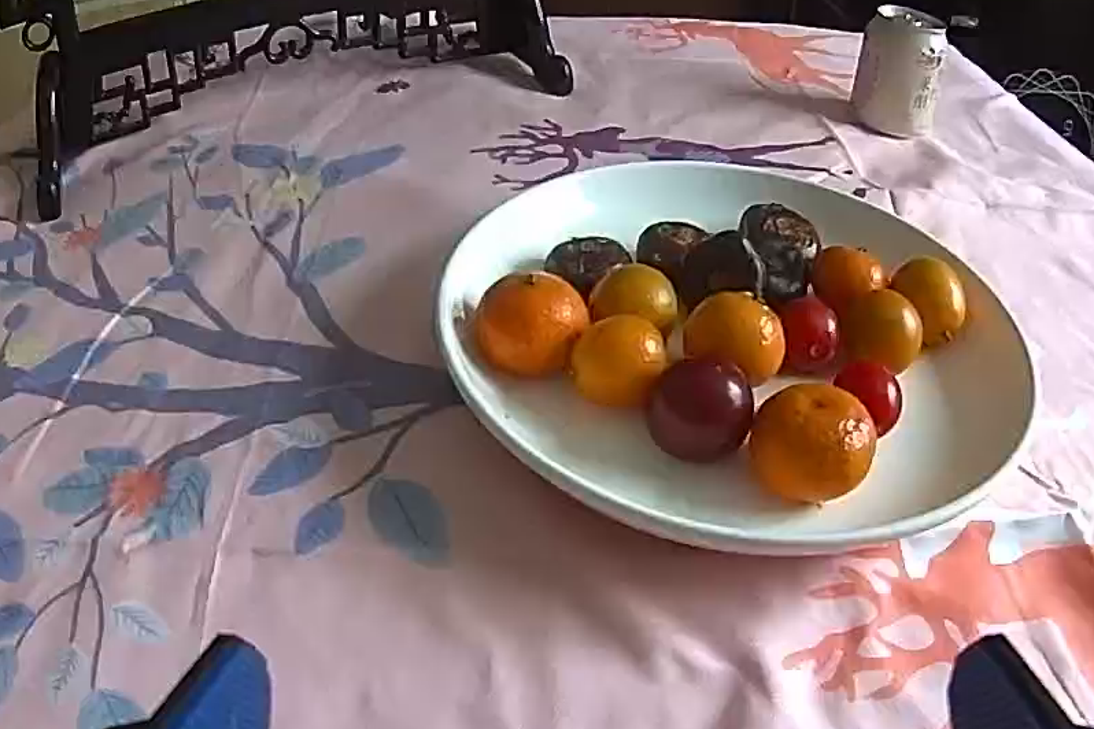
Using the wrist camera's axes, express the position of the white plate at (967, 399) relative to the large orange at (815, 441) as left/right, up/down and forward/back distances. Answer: 8 cm right; 1 cm up; 6 cm forward
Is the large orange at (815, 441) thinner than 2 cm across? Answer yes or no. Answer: no
